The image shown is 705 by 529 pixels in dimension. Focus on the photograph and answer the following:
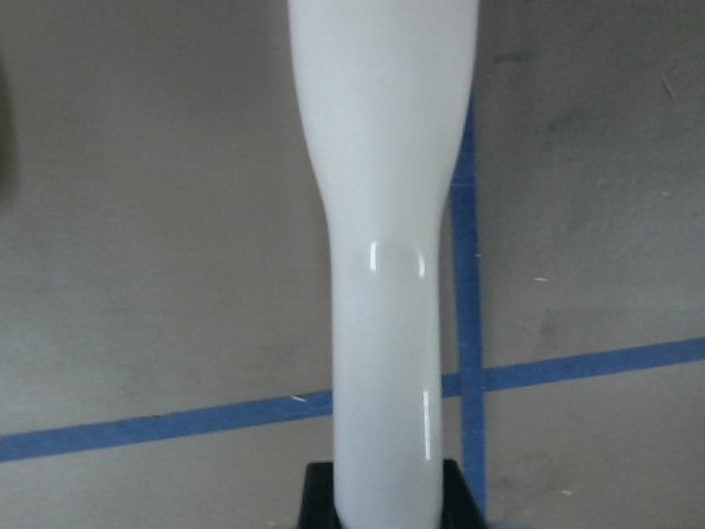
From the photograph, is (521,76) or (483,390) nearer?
(521,76)

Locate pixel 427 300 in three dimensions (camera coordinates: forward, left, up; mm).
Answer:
(132, -16, -8)

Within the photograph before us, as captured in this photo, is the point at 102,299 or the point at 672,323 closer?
the point at 102,299

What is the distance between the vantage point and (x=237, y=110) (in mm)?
202

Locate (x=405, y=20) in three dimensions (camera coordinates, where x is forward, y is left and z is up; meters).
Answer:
(0.122, -0.010, 0.048)

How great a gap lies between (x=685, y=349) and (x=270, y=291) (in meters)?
0.173

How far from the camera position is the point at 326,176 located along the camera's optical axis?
5.22 inches

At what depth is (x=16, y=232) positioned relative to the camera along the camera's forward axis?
0.196m

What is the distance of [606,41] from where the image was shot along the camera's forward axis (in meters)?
0.222

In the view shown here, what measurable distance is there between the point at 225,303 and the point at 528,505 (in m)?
0.154

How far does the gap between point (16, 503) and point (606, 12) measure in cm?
27.3

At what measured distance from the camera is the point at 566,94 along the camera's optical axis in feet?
0.732

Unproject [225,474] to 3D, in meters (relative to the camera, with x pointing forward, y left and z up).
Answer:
(0.229, 0.048, -0.079)

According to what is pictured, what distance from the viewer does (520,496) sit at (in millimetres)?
257

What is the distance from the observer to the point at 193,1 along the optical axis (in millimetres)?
193

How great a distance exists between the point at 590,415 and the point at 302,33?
0.654ft

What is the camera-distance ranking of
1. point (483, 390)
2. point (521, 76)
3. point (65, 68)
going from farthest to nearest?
1. point (483, 390)
2. point (521, 76)
3. point (65, 68)

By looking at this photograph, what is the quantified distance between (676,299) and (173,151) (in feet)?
0.662

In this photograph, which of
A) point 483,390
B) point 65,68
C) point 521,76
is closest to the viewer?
point 65,68

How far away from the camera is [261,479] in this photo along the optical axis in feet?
0.761

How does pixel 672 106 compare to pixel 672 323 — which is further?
pixel 672 323

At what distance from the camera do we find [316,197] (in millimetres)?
213

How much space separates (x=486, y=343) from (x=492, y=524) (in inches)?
3.21
